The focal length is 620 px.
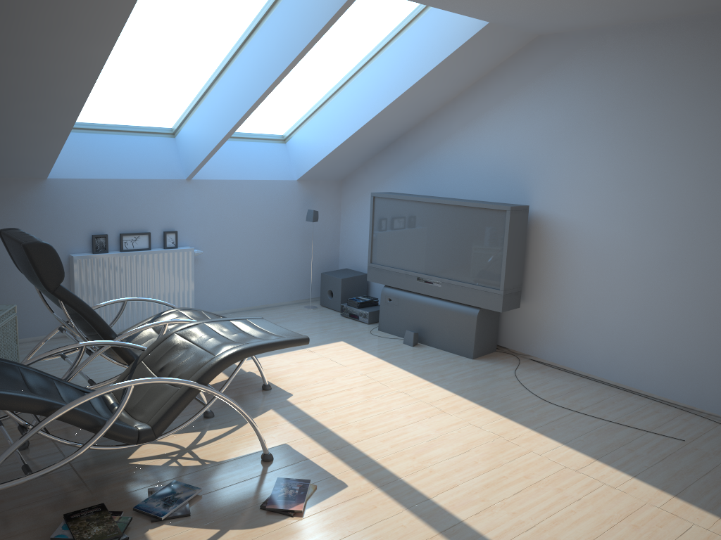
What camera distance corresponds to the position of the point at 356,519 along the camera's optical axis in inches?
125

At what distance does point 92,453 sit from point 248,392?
129cm

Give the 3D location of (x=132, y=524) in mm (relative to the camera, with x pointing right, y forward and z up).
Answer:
(-1121, 3064, -1249)

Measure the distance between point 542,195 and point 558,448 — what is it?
2445 millimetres

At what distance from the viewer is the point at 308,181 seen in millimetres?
7485

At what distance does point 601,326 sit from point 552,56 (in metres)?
2.38

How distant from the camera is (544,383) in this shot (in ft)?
17.3

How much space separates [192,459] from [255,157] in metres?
4.18

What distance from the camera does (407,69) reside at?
584 cm

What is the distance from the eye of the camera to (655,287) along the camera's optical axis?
4926mm

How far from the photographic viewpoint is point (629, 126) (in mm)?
4969

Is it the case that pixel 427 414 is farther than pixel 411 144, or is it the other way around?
pixel 411 144

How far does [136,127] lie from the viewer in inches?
250

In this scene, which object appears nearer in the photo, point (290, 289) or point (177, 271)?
point (177, 271)

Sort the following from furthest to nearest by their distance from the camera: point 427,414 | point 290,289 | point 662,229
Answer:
1. point 290,289
2. point 662,229
3. point 427,414

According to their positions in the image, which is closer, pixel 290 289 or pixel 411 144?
pixel 411 144

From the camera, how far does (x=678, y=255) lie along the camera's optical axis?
477cm

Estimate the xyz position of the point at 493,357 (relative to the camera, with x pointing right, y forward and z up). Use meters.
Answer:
(1.25, 5.89, -0.83)

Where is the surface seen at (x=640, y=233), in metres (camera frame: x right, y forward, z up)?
(2.23, 4.98, 0.29)

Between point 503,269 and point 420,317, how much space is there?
1.07 meters

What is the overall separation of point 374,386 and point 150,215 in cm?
297

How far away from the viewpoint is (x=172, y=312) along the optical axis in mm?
4946

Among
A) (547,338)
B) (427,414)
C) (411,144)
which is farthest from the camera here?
(411,144)
